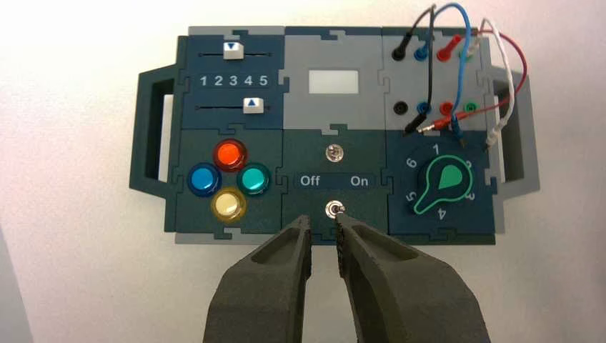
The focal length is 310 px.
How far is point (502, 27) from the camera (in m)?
0.406
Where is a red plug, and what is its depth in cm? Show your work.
Pixel: (444, 51)
Edges: (439, 59), (460, 37)
Size in the image = sqrt((460 - 439)**2 + (59 - 37)**2) = 30 px
Real size ~ 2.8 cm
Depth = focal length * real size / size in the image = 310 * 2.8 / 30 = 28.9 cm
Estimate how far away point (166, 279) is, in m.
0.366
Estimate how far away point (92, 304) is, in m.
0.362
